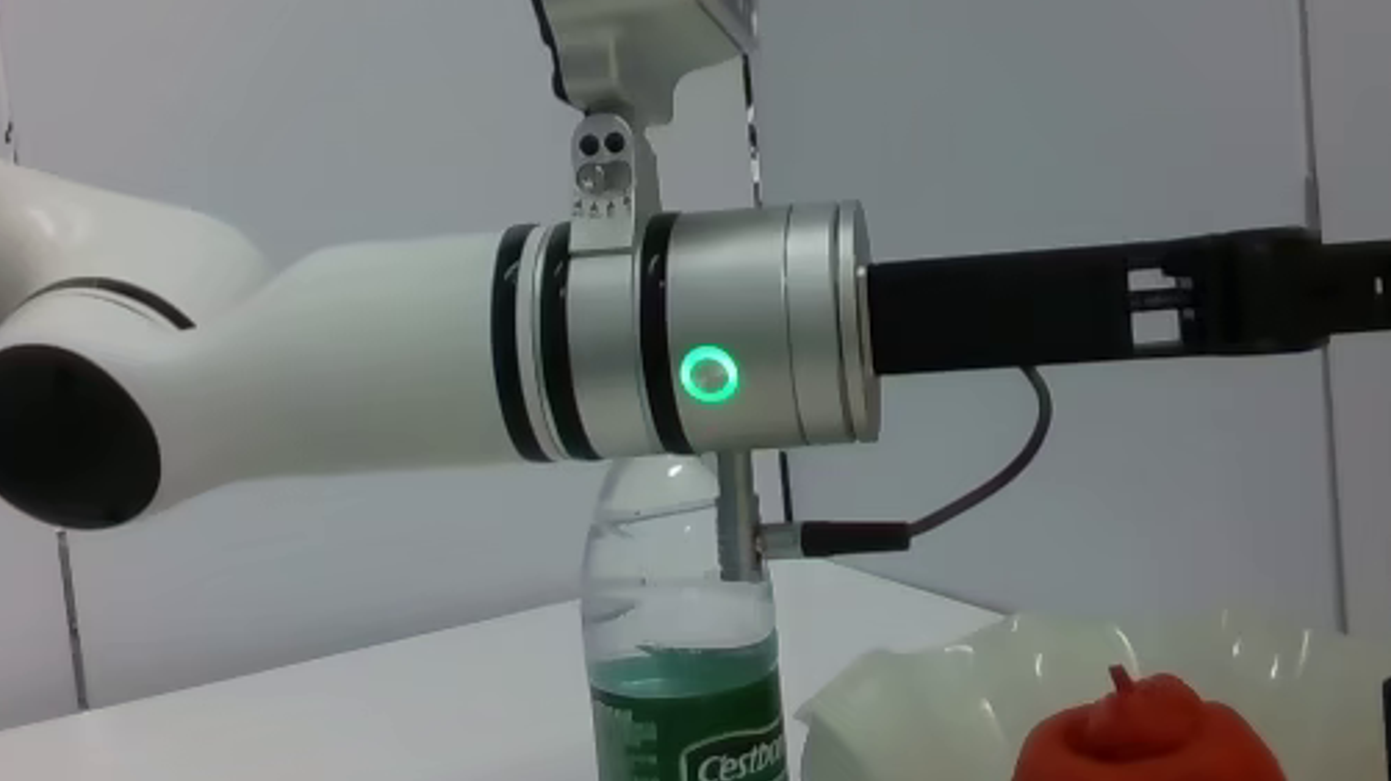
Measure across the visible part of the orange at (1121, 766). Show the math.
Actual size ≈ 7.6 cm
Edge pixels: (1019, 764), (1282, 770)
Size in the image = sqrt((1282 - 1019)^2 + (770 - 764)^2) = 263 px
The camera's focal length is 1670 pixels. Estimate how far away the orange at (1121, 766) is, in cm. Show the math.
Depth = focal length * actual size / size in the image = 1670 * 7.6 / 263 = 48.3 cm
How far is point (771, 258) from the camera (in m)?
0.414
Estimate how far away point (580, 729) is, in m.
0.748
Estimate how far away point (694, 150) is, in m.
1.003
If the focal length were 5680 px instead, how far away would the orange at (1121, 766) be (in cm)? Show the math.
Depth = focal length * actual size / size in the image = 5680 * 7.6 / 263 = 164.1 cm
